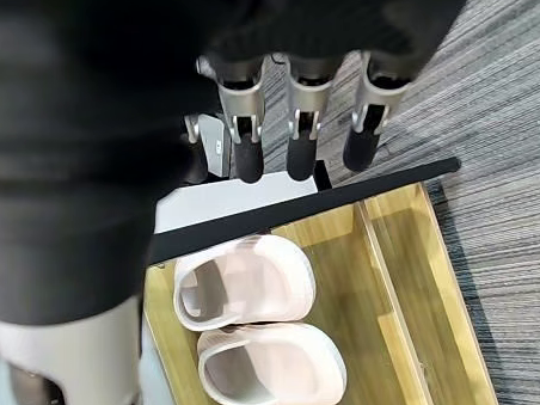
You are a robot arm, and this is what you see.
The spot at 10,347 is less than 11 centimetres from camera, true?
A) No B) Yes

B

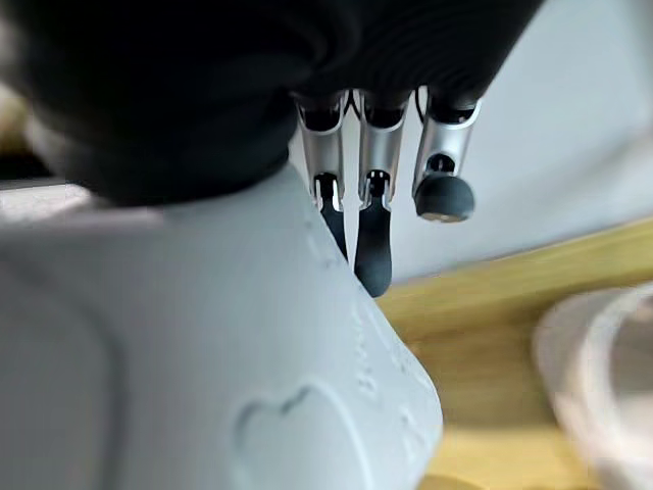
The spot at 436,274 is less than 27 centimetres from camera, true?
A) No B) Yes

A

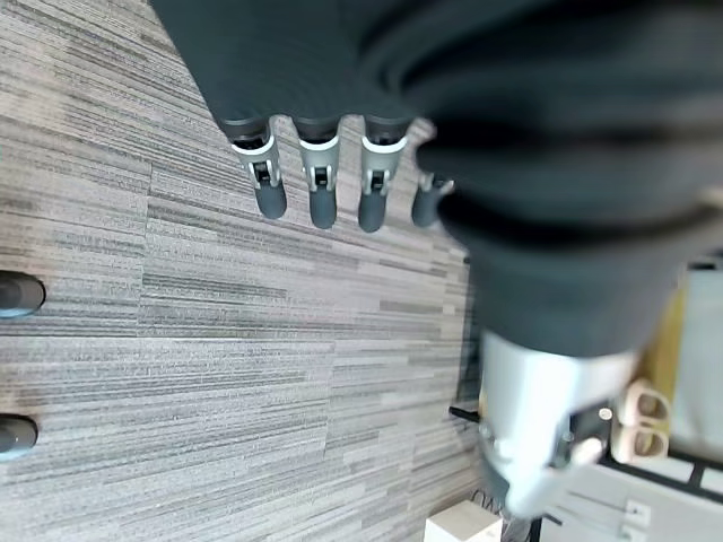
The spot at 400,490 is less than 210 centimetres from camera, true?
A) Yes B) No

A

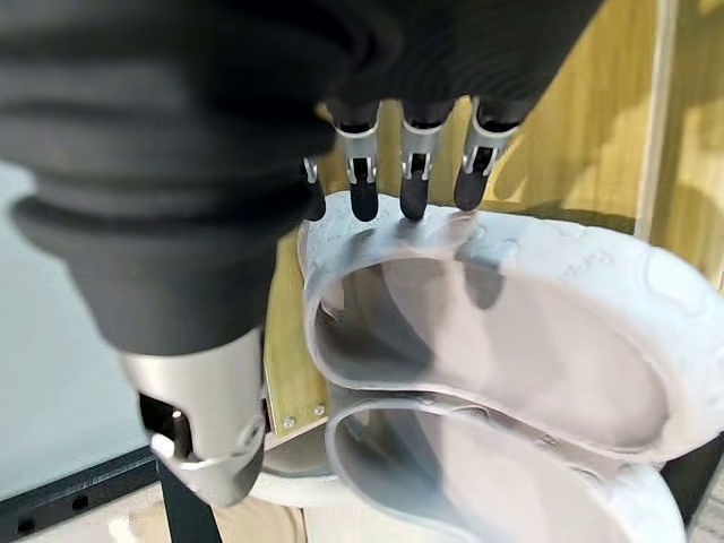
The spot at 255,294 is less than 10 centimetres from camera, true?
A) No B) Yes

B

